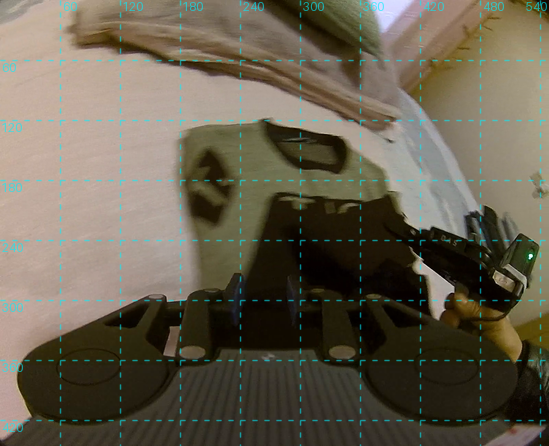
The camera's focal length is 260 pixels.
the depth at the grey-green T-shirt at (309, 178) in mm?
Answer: 329 millimeters
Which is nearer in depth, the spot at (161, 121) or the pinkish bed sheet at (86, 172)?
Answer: The pinkish bed sheet at (86, 172)
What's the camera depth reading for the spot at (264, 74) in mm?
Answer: 377 millimeters
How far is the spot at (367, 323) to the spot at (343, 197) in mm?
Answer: 284 millimeters
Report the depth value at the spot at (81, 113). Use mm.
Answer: 199 millimeters
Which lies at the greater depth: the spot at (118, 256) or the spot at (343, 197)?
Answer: The spot at (343, 197)
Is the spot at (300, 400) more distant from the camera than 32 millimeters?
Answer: Yes
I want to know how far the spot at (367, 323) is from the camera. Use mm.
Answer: 82 millimeters
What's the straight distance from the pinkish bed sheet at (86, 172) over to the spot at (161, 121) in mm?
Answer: 108 millimeters
